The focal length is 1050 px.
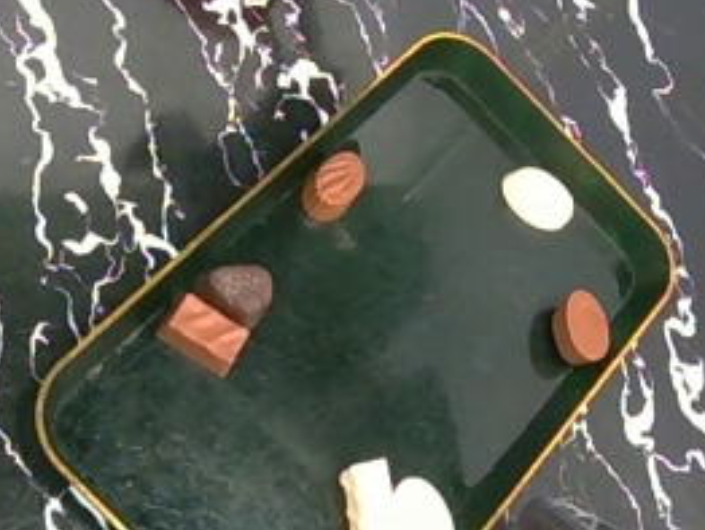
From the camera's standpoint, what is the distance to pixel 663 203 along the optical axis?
61.2cm

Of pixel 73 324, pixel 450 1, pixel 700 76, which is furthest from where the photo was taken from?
pixel 700 76

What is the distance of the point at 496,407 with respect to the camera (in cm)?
51.3

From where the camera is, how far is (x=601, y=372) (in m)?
0.526

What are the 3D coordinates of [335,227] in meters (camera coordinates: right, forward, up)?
(-0.009, 0.513, 0.017)

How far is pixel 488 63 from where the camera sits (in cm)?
56.9

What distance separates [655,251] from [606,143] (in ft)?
0.242

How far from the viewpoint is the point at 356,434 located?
476mm

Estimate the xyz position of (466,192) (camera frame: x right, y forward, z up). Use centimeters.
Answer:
(5.7, 55.5, 3.6)

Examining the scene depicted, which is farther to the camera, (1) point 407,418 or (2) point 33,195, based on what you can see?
(1) point 407,418

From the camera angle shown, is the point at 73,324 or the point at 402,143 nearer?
the point at 73,324

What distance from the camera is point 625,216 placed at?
57.4cm

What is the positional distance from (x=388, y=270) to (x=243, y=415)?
4.26 inches

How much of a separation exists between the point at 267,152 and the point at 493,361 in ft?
0.493

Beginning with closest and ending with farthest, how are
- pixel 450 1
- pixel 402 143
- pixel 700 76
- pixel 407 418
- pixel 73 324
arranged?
pixel 73 324
pixel 407 418
pixel 402 143
pixel 450 1
pixel 700 76

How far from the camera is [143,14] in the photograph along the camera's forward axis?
1.704 feet

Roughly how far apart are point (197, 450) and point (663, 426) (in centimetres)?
25.3

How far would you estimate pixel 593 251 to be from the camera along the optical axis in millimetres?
574

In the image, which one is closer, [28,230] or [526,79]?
[28,230]

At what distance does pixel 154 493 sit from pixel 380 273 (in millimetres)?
158

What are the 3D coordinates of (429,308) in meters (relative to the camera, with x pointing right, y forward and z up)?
(0.036, 0.518, -0.022)

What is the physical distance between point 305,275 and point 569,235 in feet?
0.508

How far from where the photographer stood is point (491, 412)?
0.511 m
